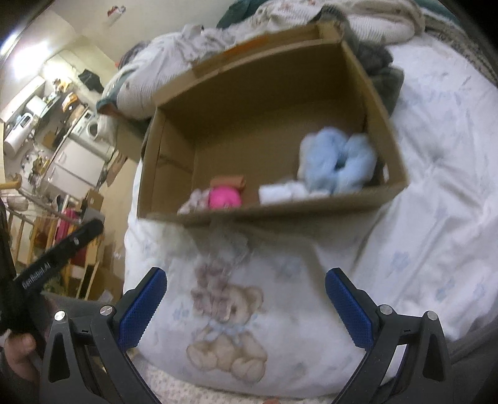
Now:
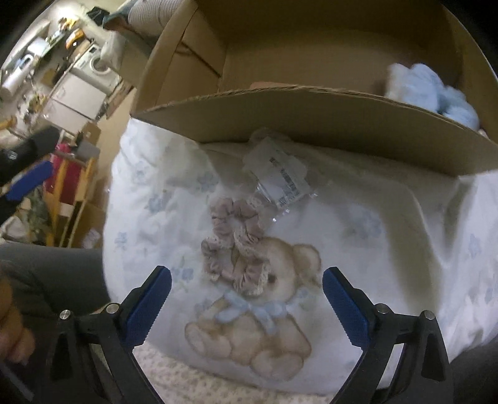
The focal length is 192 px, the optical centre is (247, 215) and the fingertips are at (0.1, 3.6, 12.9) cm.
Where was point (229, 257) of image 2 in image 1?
[208, 299]
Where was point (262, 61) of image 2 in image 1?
[218, 155]
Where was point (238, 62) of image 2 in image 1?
[203, 156]
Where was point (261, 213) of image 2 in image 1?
[224, 269]
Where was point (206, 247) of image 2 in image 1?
[194, 294]
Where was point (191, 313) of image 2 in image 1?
[189, 338]
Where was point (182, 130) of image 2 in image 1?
[171, 222]
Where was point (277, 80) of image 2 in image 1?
[228, 171]
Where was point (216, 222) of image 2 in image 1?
[198, 277]
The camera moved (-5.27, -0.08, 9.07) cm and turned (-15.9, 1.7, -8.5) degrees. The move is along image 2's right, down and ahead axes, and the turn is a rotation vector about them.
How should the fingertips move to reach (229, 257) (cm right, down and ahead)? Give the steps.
Match in image 1: (208, 299)
Lens distortion: too large to triangulate
Depth: about 15.3 cm
Right of the camera = (x - centre x) * depth / focal length = (229 - 247) * 15.3 / 192 = -1.4 cm
Down from the camera = (y - centre y) * depth / focal length = (257 - 215) * 15.3 / 192 = 3.3 cm
Offset = (right, down, depth) - fingertips = (-1.4, 3.3, 15.3) - (0.1, 3.6, 12.9) = (-1.5, -0.3, 2.4) cm
Between the fingers? no
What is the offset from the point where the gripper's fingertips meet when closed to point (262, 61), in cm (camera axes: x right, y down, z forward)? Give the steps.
Match in image 1: (218, 155)
Lens distortion: too large to triangulate
Depth: about 17.1 cm
Right of the camera: about 1.8 cm
Down from the camera: about -18.1 cm
Offset = (right, down, depth) - fingertips = (1.8, -18.1, 17.1) - (0.1, 3.6, 12.9) = (1.7, -21.7, 4.2) cm
Between the fingers? no
